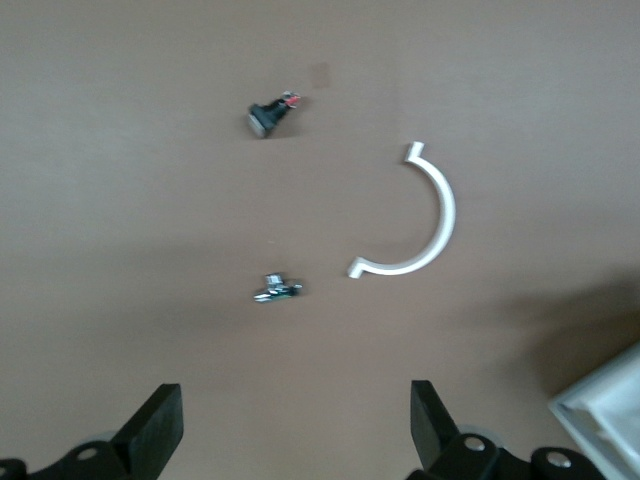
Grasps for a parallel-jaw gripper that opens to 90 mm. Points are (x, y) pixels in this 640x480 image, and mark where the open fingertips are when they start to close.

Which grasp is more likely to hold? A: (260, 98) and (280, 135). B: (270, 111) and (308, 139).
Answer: A

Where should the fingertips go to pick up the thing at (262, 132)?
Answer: [[257, 96], [289, 125]]

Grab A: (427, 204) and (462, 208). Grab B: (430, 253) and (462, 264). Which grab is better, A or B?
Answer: A

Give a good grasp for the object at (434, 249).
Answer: [[427, 233], [448, 243]]

